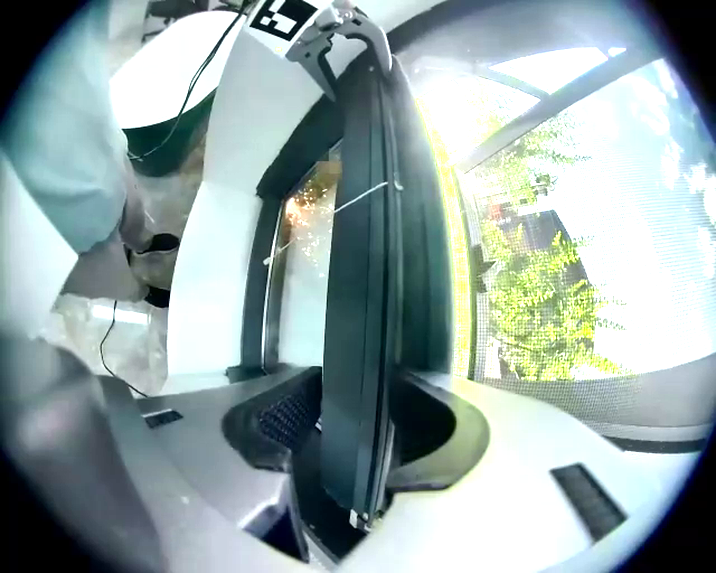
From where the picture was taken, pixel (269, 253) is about 65.6 centimetres away.
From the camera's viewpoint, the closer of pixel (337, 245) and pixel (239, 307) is pixel (337, 245).
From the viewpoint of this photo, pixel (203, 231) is 51.4 centimetres away.
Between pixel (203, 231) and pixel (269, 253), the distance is 28.7 centimetres.
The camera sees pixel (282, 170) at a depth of 51.6 centimetres.
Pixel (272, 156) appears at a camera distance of 45.1 centimetres.
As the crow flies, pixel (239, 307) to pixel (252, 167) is 53.0 centimetres.
